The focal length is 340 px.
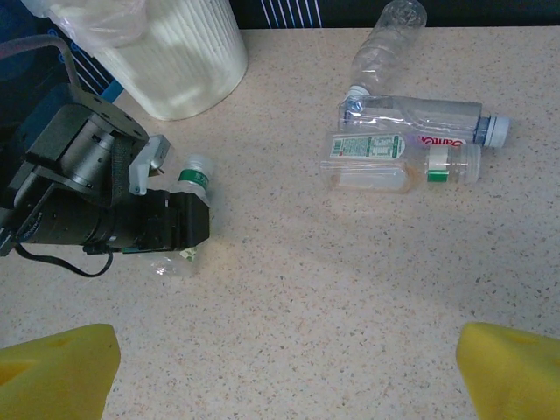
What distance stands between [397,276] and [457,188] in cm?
12.2

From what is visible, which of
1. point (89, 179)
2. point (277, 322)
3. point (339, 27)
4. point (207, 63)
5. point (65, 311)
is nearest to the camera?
point (89, 179)

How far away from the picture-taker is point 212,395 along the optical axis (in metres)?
0.34

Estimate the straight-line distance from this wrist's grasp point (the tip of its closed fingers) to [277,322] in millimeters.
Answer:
276

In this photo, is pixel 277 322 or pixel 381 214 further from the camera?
pixel 381 214

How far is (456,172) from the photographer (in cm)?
34.4

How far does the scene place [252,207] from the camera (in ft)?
1.46

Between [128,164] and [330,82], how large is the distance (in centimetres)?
36.1

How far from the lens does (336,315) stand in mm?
343

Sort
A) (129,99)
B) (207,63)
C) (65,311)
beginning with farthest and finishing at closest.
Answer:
1. (129,99)
2. (207,63)
3. (65,311)

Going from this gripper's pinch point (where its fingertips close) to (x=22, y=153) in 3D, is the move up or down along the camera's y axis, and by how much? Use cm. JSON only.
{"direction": "up", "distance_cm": 7.6}

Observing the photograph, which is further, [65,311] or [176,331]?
[65,311]

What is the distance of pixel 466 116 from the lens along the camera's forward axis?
355mm

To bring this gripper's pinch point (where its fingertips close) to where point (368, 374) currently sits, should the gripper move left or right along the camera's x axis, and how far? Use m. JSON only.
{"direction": "right", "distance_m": 0.077}

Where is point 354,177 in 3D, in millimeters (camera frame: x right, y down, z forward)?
(81, -40, 377)

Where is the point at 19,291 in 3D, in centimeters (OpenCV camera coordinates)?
(-38.6, 11.6, 50.1)

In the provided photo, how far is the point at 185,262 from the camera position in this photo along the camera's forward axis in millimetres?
414

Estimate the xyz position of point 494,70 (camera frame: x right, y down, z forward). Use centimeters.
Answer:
(27.8, -18.6, 44.1)

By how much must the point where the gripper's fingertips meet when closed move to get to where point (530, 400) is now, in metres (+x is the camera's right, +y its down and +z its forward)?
(0.049, 0.003, -0.025)

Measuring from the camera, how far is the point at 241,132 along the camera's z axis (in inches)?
20.81

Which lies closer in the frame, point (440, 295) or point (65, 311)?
point (440, 295)

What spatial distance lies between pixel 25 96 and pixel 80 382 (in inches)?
29.87

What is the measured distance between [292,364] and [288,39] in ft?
1.80

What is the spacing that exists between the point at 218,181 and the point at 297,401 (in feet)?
0.98

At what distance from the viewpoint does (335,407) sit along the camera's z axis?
30.1cm

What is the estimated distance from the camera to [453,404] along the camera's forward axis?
0.906 ft

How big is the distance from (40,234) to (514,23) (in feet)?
2.06
